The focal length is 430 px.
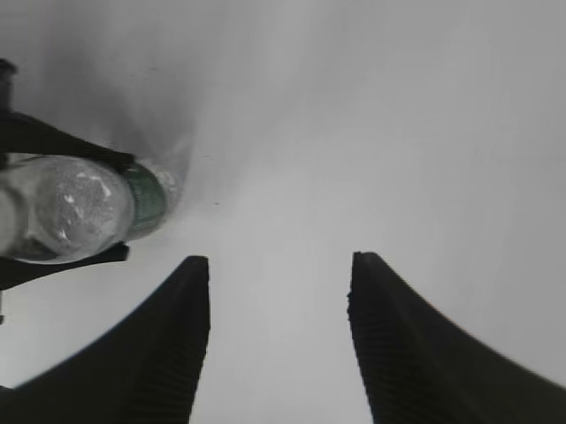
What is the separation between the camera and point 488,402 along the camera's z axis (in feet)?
0.19

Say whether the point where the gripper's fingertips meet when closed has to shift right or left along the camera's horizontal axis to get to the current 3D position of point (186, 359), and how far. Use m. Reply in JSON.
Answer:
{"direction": "left", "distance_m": 0.021}

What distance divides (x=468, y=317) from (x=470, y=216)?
0.07 meters

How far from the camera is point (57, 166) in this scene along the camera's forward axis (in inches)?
8.71

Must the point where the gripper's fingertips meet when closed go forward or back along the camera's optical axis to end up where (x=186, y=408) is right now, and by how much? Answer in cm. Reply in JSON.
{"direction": "back", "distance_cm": 2.3}

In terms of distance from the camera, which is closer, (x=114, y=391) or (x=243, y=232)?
(x=114, y=391)

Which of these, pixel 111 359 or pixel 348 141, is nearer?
pixel 111 359

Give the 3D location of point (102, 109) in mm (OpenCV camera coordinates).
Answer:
(-140, -66, 334)

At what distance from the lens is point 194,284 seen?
101mm

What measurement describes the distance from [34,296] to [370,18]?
34.4 cm

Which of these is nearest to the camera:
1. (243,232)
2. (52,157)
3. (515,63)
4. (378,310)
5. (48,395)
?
(48,395)

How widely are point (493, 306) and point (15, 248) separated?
0.30m

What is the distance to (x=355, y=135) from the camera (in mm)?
309

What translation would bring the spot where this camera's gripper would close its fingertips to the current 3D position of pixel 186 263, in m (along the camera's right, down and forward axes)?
(-0.024, -0.008, -0.011)

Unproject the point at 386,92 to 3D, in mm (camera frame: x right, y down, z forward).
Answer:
(70, -72, 300)

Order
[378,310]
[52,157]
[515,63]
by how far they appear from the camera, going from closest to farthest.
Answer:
[378,310], [52,157], [515,63]

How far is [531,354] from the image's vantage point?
31.1cm

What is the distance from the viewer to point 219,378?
1.160 ft

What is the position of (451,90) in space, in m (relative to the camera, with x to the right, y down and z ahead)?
(0.111, -0.071, 0.293)

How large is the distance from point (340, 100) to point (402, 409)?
0.830ft

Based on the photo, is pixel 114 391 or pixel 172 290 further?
pixel 172 290

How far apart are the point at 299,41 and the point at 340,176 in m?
0.10

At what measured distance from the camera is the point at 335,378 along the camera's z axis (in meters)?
0.34

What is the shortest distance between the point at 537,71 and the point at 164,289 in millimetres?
284

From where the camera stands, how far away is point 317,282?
33.0 centimetres

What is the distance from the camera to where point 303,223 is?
1.067ft

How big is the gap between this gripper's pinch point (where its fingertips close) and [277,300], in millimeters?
223
